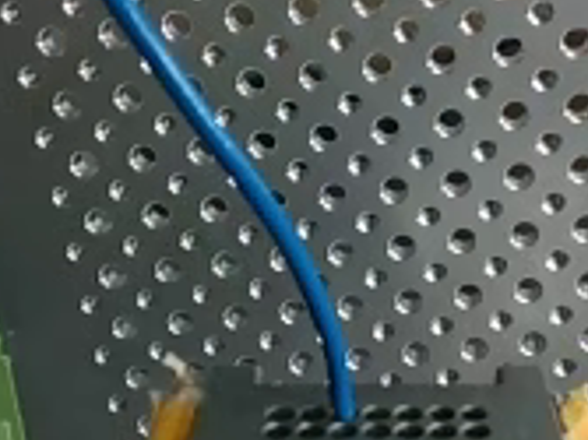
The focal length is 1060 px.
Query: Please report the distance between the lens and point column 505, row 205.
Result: roughly 13.3 inches
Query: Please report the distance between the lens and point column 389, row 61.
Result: roughly 13.1 inches
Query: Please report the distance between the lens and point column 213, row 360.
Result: roughly 14.7 inches
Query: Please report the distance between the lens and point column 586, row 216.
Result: roughly 13.3 inches
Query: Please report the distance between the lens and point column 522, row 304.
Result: roughly 13.8 inches
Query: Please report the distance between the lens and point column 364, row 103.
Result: roughly 13.1 inches
